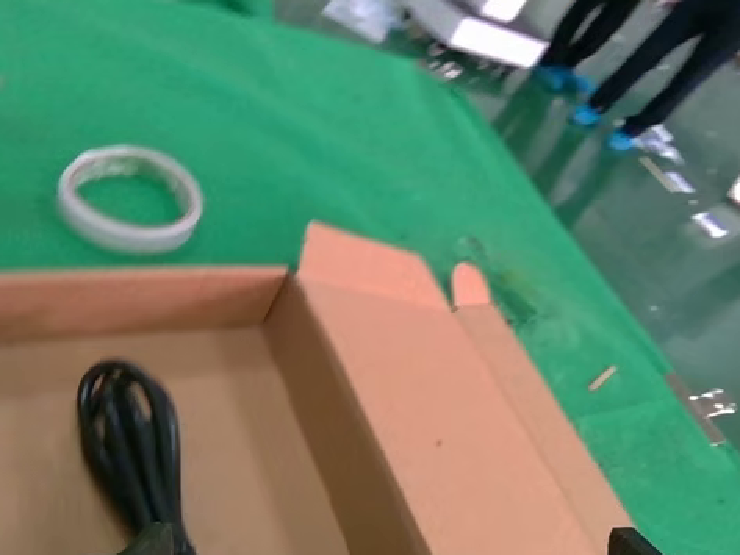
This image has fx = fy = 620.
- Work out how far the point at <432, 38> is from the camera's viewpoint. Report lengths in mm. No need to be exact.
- 3023 mm
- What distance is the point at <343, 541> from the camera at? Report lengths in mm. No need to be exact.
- 325 mm
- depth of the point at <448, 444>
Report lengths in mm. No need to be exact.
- 358 mm
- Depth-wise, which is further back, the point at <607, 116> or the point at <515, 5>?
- The point at <607, 116>
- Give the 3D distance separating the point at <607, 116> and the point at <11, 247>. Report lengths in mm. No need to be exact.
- 3947 mm
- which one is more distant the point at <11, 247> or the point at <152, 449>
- The point at <11, 247>
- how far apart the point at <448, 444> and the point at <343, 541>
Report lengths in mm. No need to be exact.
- 81 mm
